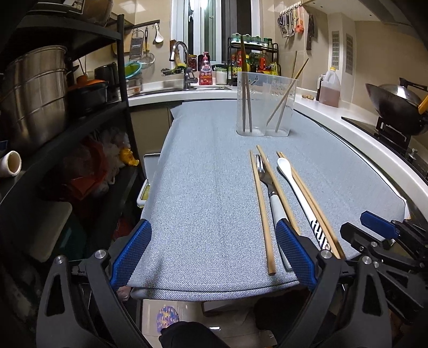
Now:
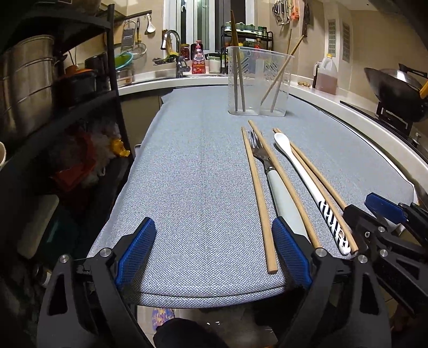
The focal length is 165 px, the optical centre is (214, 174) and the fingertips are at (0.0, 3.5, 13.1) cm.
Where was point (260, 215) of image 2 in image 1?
[264, 231]
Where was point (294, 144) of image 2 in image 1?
[295, 168]
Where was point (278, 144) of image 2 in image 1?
[280, 168]
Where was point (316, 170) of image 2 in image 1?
[311, 194]
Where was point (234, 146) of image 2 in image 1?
[243, 170]
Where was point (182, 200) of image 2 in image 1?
[203, 219]
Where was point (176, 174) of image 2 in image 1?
[196, 196]
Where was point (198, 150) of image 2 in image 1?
[212, 174]
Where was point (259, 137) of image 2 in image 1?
[265, 162]
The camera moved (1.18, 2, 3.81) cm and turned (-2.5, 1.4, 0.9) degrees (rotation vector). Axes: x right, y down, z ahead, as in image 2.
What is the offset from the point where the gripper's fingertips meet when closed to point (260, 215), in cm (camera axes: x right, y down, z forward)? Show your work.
Same point in image 1: (264, 231)
Lens distortion: small
With the camera's turn undone = (264, 231) rotated by (2.5, -1.4, -0.9) degrees = (260, 222)
Disparity in y = 222 - 215 = 7 px, too small to triangulate
Depth by eye ≈ 12.7 cm
Right of the camera ≈ 3.7 cm
Down from the camera ≈ 3.3 cm
From the fingertips = (right, down, depth) - fingertips = (3.7, 3.3, 12.7) - (0.0, 3.5, 13.1) = (3.7, -0.2, -0.4) cm
If I closed now, would that point be between the fingertips? maybe
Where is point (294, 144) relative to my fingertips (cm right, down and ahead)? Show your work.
Same point in image 1: (295, 168)
Lens distortion: too large to triangulate
Depth by eye ≈ 23.5 cm
Right of the camera ≈ 12.6 cm
Down from the camera ≈ -4.7 cm
From the fingertips = (right, down, depth) - fingertips = (12.6, -4.7, 23.5) - (0.0, 3.5, 13.1) = (12.6, -8.2, 10.4) cm
If I closed now, would that point be between the fingertips? no
